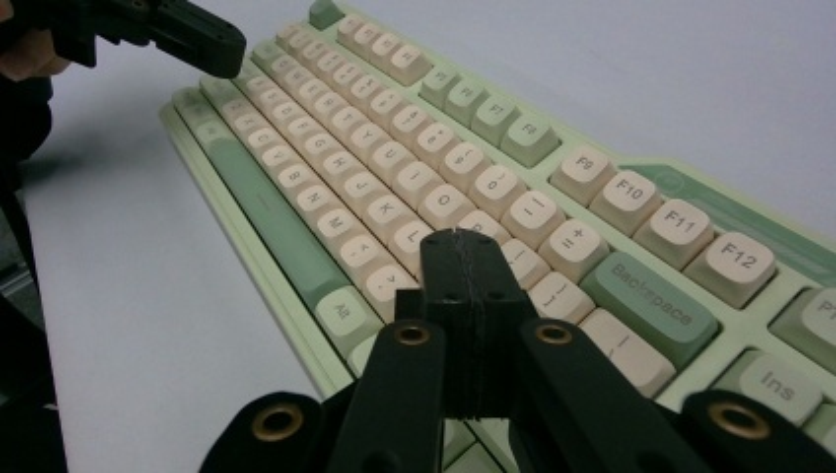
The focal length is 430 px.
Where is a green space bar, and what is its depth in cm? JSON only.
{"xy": [308, 267], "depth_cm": 16.4}
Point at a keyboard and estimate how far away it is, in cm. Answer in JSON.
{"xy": [355, 148], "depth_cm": 19.9}
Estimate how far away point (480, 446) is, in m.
0.119
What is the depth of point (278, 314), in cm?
16.2
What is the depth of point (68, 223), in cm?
24.9
